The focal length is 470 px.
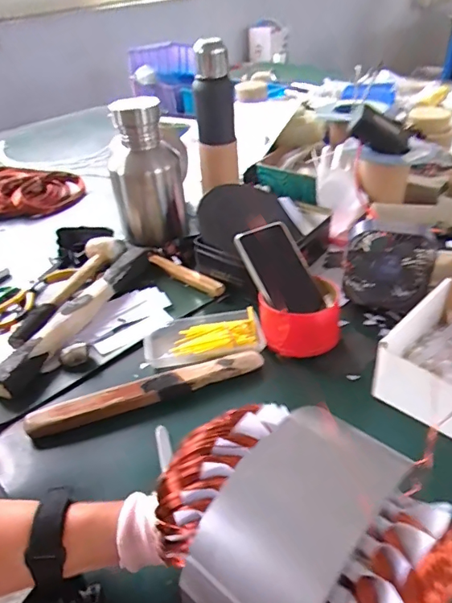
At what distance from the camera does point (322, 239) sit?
2.683 ft

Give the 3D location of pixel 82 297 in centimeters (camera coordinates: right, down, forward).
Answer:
(-20.9, -0.6, 69.2)

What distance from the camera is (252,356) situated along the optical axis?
59.4cm

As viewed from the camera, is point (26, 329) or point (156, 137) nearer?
point (26, 329)

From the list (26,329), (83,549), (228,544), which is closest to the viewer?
(228,544)

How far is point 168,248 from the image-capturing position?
0.815 metres

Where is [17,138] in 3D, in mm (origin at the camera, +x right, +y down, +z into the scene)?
(-646, -505, 1484)

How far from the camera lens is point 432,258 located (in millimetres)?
645

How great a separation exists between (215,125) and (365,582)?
0.839 metres

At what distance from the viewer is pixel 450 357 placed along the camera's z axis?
0.539 m

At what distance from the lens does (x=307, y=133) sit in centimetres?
103.1

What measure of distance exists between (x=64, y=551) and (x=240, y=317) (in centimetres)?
37.6

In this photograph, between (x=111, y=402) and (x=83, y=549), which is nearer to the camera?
(x=83, y=549)

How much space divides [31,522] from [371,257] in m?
0.526

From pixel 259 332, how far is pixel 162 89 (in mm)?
1182

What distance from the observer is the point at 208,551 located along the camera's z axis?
0.777ft

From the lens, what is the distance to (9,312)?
71.7 cm

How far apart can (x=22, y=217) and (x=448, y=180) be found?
0.877 m

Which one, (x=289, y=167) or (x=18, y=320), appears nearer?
(x=18, y=320)

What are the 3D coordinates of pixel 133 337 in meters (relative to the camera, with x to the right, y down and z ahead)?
(-0.128, 0.051, 0.660)

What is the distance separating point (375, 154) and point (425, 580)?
0.734 m

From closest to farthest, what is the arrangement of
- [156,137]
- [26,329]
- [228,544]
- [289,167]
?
[228,544] → [26,329] → [156,137] → [289,167]

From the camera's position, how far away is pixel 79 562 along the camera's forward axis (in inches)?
13.87
